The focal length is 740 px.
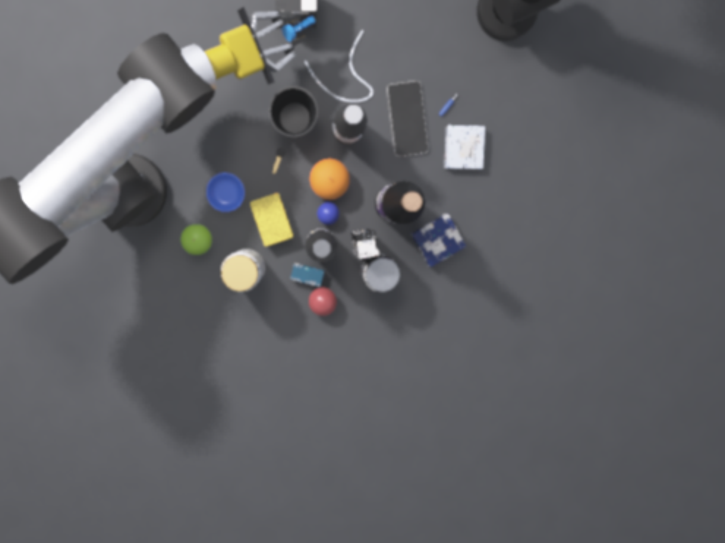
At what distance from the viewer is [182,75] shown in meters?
1.204

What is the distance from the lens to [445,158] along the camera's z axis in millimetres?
1501

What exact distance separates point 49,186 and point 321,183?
0.519 metres

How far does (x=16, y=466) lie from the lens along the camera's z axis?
1509 mm

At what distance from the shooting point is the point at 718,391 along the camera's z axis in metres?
1.593

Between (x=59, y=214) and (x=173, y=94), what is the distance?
0.875 ft

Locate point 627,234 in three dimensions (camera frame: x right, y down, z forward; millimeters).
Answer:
(546, -74, 1553)

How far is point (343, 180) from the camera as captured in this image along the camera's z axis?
4.734 ft

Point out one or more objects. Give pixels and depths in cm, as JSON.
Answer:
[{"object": "bottle", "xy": [399, 202], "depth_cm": 127.3}, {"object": "jar", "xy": [242, 270], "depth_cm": 135.5}, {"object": "cup", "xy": [293, 111], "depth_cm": 148.6}]

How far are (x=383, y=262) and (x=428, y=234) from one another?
0.146 m

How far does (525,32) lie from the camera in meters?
1.476

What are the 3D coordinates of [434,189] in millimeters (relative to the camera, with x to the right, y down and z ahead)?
(144, -165, 1520)

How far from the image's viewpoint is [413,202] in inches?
47.94

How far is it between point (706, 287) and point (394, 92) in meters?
0.766

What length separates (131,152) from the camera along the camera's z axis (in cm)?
118.8
